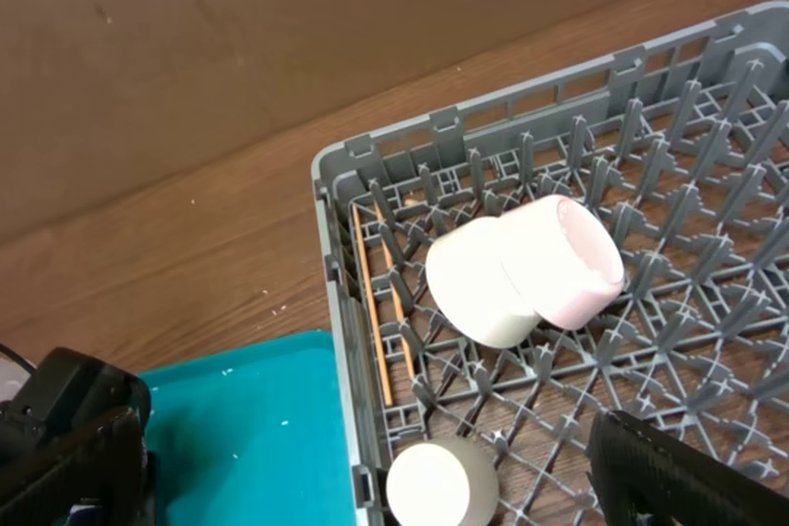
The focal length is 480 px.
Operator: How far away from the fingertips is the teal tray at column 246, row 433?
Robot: The fingertips are 45.0 centimeters from the teal tray at column 246, row 433.
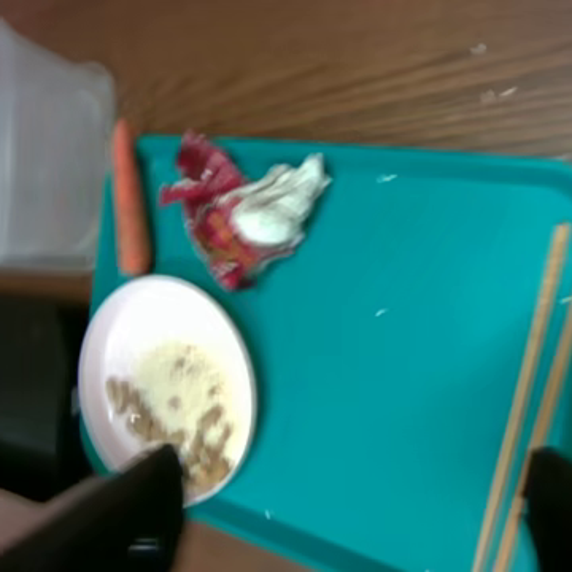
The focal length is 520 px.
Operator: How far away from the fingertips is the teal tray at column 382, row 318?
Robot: The fingertips are 27.0 centimeters from the teal tray at column 382, row 318.
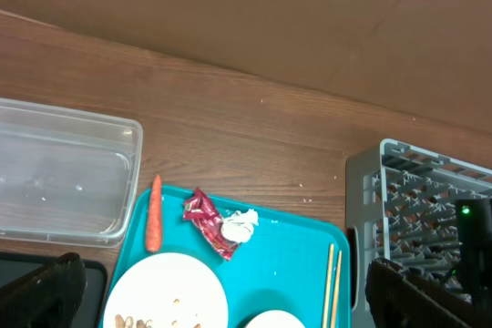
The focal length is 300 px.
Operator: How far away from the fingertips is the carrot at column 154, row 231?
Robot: The fingertips are 41.1 centimeters from the carrot at column 154, row 231.
